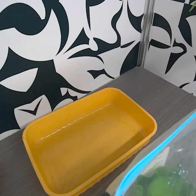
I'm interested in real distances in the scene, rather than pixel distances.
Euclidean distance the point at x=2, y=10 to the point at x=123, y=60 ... 0.53 meters
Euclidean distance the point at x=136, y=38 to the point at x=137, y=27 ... 0.05 meters
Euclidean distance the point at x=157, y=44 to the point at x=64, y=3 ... 0.48 meters
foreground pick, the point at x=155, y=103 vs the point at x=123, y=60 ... The point at x=155, y=103
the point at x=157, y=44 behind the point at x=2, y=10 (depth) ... 0.38 meters
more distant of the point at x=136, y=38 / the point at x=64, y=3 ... The point at x=136, y=38
